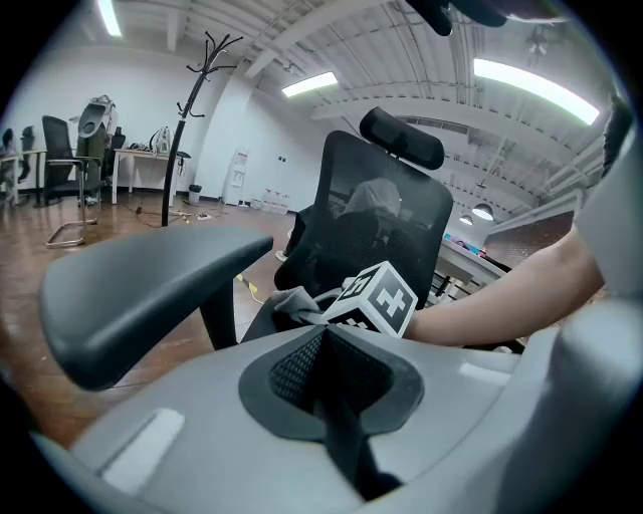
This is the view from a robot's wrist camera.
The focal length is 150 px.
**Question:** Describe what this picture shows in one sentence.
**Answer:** A wide-angle view of an open office-like room with a wooden floor shows a black mesh office chair, a coat rack, desks, and a person's arm reaching in near a white cube with black markings.

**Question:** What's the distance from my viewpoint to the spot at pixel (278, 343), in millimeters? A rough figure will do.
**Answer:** About 80 millimeters

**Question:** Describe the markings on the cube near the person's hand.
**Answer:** The white cube has black square patterns on its faces, similar to printed fiducial markers.

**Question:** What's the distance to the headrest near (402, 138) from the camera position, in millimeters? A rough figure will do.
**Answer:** About 471 millimeters

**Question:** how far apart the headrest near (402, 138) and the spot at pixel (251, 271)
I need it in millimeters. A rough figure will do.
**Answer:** About 1277 millimeters

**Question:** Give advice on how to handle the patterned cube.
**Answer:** Hold it gently by its edges so the printed patterns don't get scratched, smudged or covered.

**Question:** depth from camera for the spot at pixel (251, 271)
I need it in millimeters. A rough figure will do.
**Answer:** About 1162 millimeters

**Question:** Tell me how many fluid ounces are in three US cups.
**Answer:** Three US cups equal 24 US fluid ounces.

